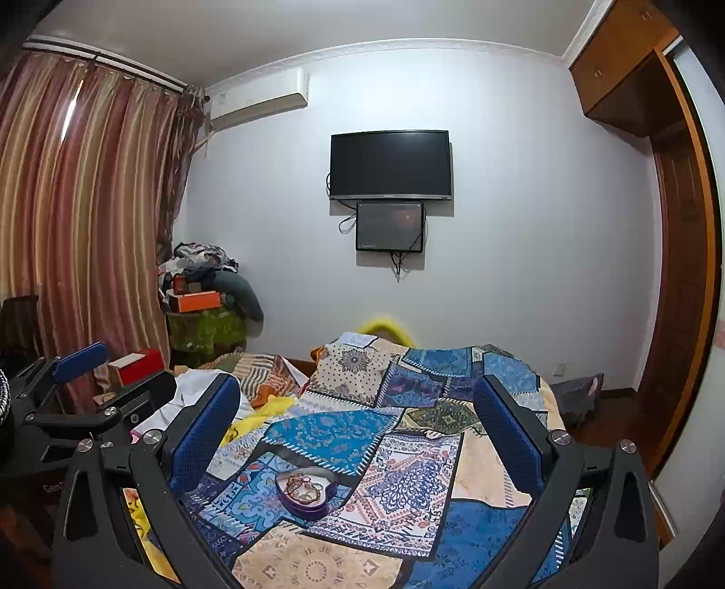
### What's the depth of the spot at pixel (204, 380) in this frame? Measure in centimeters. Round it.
Around 99 centimeters.

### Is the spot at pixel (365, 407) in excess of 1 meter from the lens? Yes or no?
no

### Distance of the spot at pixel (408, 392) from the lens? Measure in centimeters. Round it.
It's roughly 85 centimeters from the lens.

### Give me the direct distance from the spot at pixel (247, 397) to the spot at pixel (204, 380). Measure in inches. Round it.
roughly 8 inches

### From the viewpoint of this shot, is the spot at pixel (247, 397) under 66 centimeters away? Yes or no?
no

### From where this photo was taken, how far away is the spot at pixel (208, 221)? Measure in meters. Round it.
Around 2.01 meters.

